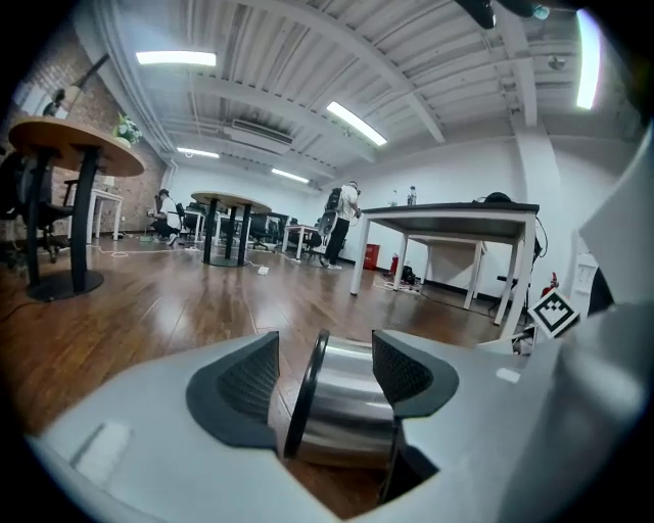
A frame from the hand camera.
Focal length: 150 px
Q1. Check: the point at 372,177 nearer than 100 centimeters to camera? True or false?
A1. False

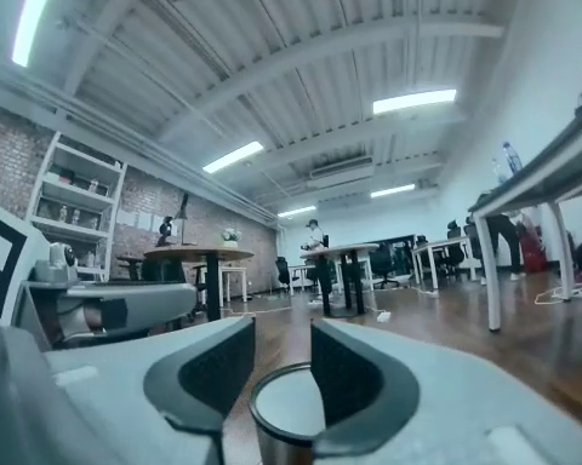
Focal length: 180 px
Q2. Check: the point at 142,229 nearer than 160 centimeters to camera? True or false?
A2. False

